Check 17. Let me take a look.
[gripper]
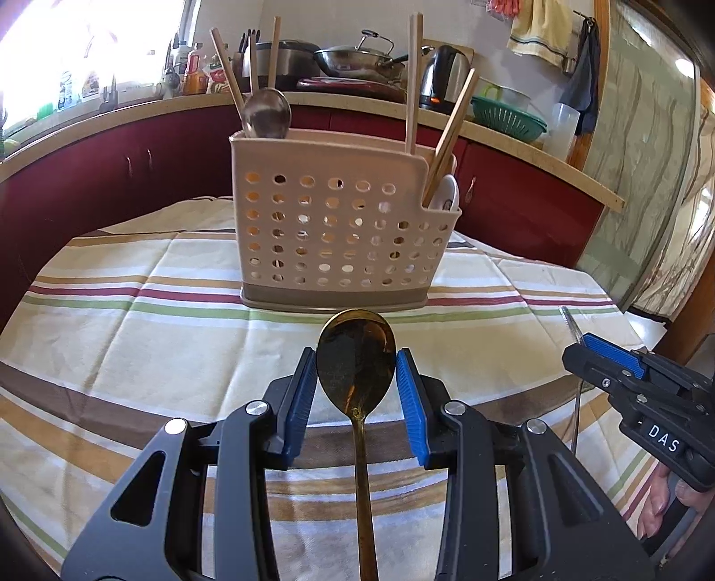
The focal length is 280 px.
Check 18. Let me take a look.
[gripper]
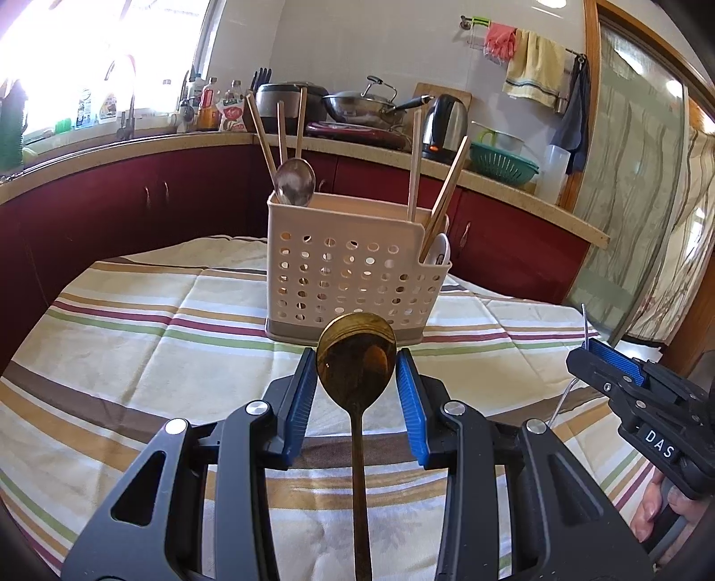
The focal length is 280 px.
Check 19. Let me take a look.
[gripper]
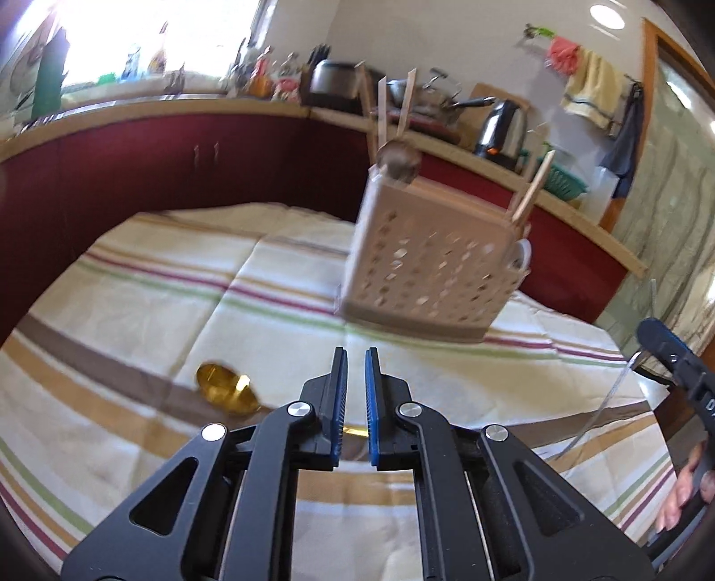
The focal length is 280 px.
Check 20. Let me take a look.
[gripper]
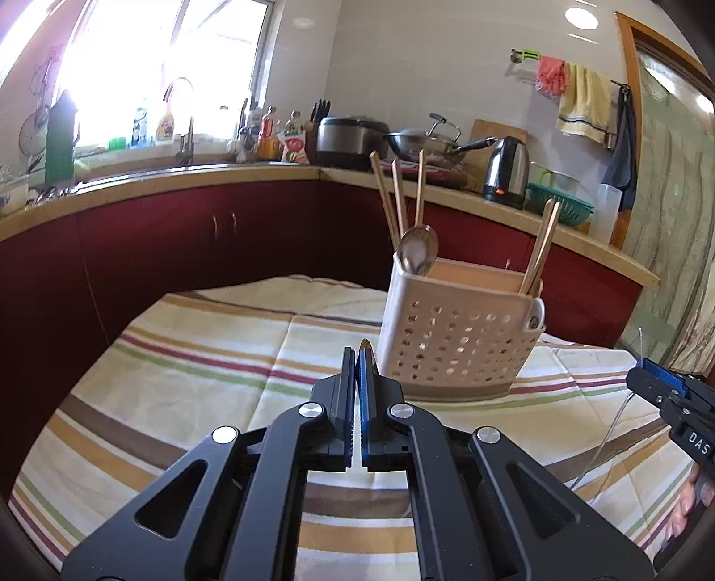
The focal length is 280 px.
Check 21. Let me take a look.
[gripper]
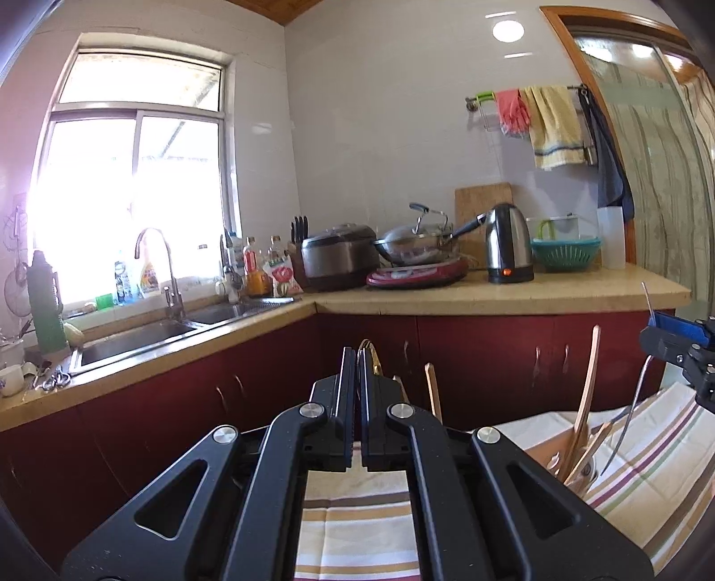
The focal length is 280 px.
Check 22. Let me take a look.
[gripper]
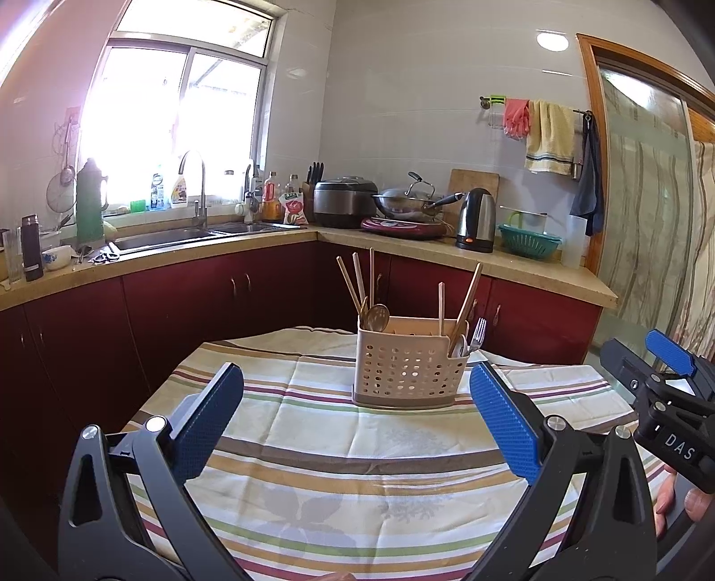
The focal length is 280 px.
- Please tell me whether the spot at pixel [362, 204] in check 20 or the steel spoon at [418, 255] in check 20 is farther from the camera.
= spot at pixel [362, 204] in check 20
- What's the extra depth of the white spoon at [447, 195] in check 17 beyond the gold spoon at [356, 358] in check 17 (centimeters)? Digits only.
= 10.0
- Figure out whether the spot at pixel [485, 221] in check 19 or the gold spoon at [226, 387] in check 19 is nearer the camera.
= gold spoon at [226, 387] in check 19
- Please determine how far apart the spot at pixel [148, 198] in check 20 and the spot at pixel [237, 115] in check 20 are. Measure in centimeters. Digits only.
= 87.4
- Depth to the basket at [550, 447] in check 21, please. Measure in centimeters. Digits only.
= 19.2
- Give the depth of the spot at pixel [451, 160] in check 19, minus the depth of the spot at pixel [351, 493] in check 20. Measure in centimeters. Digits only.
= 44.1
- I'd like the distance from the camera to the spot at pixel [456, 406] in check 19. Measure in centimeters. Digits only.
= 22.3
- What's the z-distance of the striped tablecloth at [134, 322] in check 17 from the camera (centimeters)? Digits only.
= 18.9
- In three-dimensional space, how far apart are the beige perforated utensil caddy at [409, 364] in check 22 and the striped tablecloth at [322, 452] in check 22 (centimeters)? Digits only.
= 18.4
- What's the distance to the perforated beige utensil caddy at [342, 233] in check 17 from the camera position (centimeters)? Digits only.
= 20.0
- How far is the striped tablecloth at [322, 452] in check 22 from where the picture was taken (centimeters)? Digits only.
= 33.4
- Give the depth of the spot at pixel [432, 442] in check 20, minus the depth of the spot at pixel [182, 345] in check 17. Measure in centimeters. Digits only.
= -12.5
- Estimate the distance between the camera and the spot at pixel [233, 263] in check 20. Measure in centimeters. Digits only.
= 75.1
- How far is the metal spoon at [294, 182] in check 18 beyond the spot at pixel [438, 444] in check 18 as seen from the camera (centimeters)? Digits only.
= 16.6
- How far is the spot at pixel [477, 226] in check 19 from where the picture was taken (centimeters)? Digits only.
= 21.1
